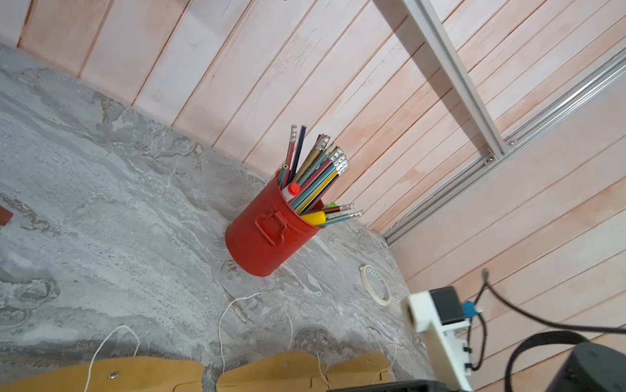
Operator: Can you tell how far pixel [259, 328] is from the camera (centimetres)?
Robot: About 39.6 centimetres
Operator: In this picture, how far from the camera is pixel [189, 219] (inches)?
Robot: About 16.9 inches
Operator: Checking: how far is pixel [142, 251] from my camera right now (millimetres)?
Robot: About 349 millimetres
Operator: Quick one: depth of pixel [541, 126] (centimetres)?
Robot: About 82.4 centimetres
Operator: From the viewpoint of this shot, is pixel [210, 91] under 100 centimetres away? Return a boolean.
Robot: True
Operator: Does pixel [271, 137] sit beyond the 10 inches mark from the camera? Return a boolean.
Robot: True
